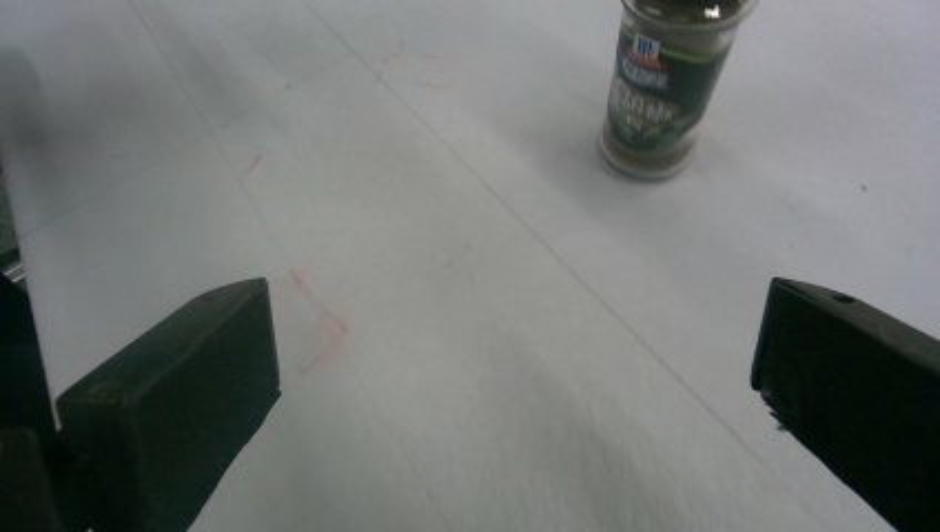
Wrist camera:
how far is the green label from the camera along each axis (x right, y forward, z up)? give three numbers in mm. (66, 163, 64)
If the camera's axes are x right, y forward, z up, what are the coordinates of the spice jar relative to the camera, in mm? (64, 148, 72)
